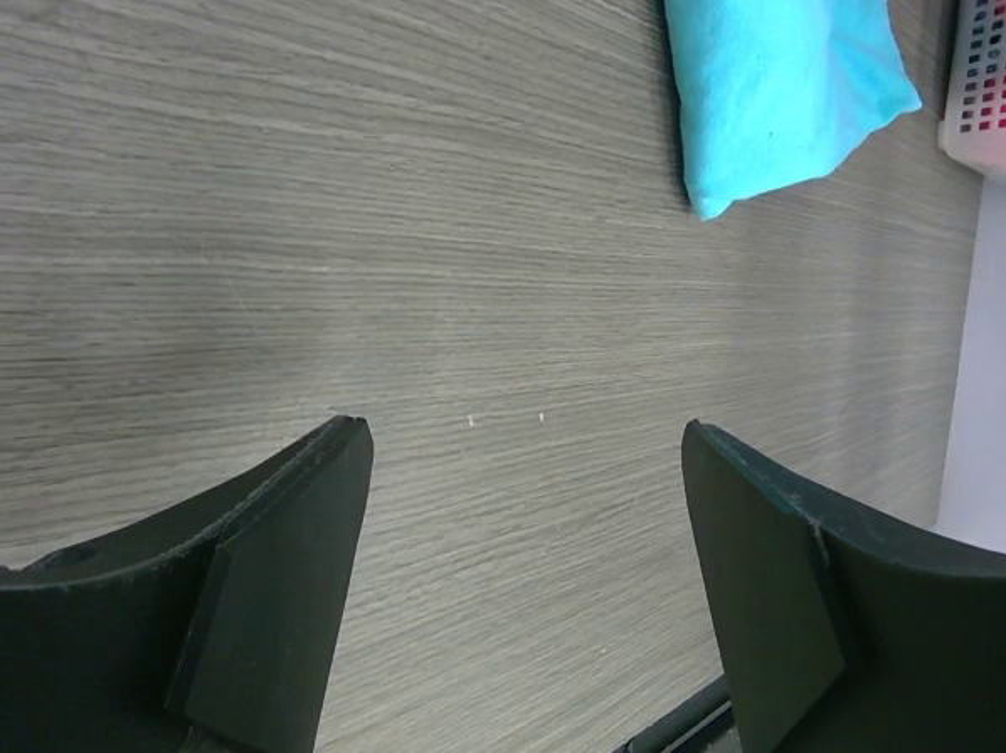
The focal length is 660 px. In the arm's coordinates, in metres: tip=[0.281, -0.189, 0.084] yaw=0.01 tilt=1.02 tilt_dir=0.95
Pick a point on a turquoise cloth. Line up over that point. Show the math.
Turquoise cloth: at (786, 59)
Where the gripper would land: (364, 394)
Error right in the picture ≈ 0.178 m
Error up in the picture ≈ 0.127 m
Picture right, in the arm's axes = (cos(yaw), sin(yaw)) = (cos(0.01), sin(0.01)) = (1.000, 0.010)
Picture up, in the arm's axes = (-sin(yaw), cos(yaw)) = (-0.010, 1.000)
Move = error right × picture right + error up × picture up = 0.178 × (1.000, 0.010) + 0.127 × (-0.010, 1.000) = (0.177, 0.129) m
Target = tip + move = (0.281, -0.189) + (0.177, 0.129) = (0.458, -0.060) m
Distance to move = √(0.177² + 0.129²) = 0.219 m
Lined up to begin with (within 0.02 m)? 0.219 ≥ 0.02, so no
